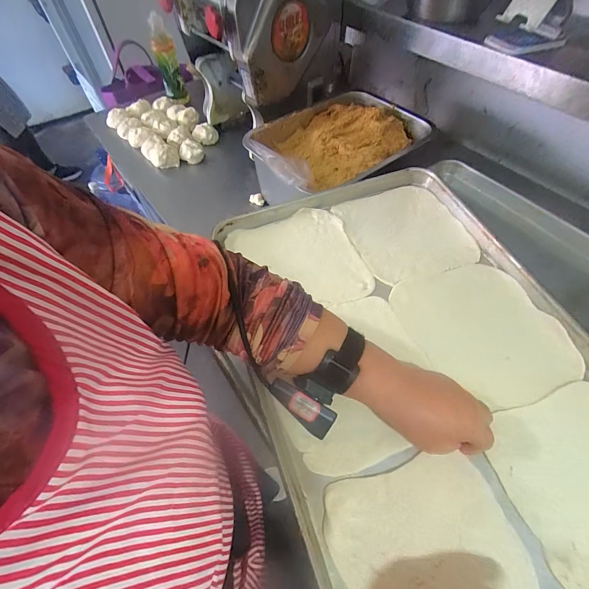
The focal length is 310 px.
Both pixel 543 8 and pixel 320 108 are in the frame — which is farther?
pixel 320 108

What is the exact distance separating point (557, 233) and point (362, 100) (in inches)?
20.09

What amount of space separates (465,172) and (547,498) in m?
0.571

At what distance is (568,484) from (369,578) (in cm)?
23.1

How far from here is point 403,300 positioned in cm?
44.7

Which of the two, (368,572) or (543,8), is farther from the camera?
(543,8)

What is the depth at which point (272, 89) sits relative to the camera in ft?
2.382

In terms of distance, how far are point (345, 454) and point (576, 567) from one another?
8.88 inches

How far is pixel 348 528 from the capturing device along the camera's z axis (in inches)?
12.10

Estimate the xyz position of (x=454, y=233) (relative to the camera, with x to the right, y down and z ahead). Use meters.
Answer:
(0.264, -0.100, 0.515)

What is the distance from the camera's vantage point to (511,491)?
323 millimetres

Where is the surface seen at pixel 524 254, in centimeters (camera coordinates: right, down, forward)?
(44.1, -7.7, 60.0)

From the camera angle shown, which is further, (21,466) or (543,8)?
(543,8)

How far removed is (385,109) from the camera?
0.697 meters

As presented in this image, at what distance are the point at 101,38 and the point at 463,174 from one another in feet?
4.912

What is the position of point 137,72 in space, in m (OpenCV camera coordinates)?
(-0.574, -0.810, 1.140)

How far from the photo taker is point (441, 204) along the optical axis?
1.794ft

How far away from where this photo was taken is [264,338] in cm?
28.6

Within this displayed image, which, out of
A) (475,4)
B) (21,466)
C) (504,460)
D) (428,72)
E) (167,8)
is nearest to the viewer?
(21,466)

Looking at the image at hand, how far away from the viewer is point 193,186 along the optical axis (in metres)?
0.940

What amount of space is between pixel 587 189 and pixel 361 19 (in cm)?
67.2

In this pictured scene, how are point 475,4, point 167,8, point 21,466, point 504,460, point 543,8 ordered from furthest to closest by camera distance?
point 167,8 > point 475,4 > point 543,8 > point 504,460 > point 21,466

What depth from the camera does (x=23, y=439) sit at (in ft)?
0.460
